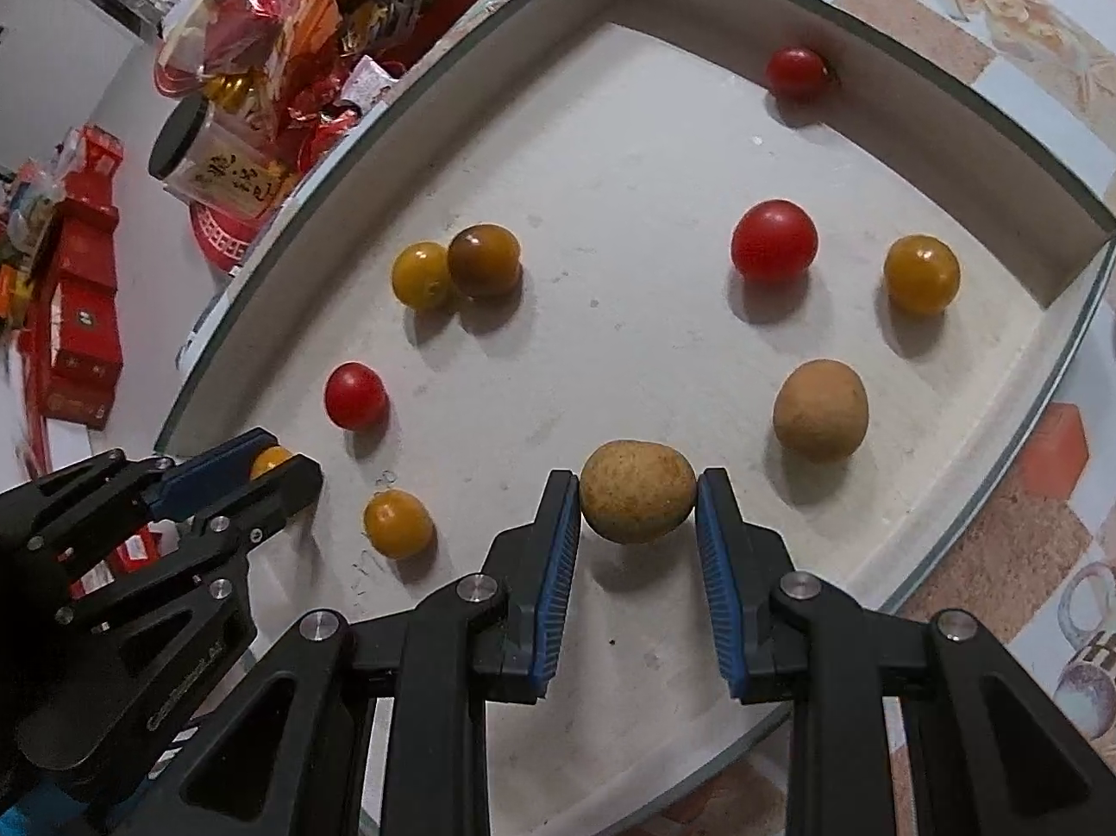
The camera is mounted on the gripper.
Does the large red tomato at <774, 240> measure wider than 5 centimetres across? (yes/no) no
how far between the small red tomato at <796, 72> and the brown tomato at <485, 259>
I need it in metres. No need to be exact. Close to 0.12 metres.
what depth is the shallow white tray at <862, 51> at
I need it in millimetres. It's 137 millimetres away.
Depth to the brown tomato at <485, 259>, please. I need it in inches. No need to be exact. It's about 6 inches away.
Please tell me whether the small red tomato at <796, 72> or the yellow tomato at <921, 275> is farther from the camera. The small red tomato is the farther one.
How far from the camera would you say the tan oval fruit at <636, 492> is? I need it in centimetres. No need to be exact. Depth: 11 centimetres.
